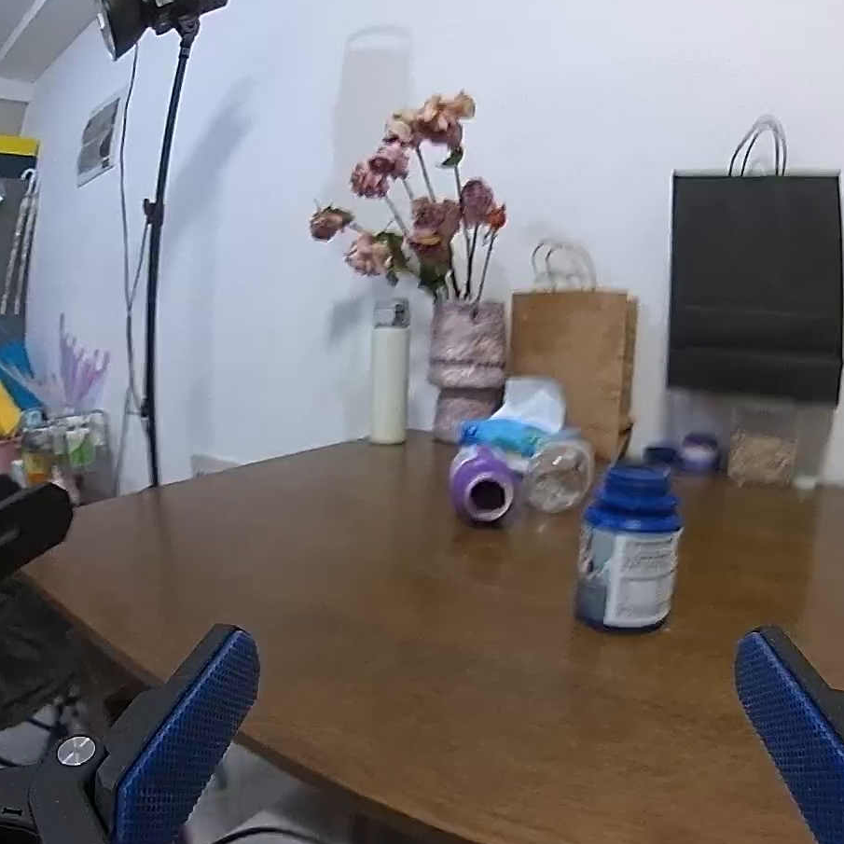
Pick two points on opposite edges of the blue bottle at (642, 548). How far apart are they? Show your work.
True span ≈ 6.1 cm
Edges: (580, 540), (678, 553)
Span in the image = √((678 − 580)² + (553 − 540)²) = 99 px
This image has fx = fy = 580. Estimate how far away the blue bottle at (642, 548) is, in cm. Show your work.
Distance = focal length × true span ÷ span in the image = 580 × 6.1 ÷ 99 = 35.7 cm
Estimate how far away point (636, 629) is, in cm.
33.8
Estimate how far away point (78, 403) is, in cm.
178.2
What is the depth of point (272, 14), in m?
1.129
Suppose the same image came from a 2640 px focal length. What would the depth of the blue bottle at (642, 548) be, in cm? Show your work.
Distance = focal length × true span ÷ span in the image = 2640 × 6.1 ÷ 99 = 162.7 cm
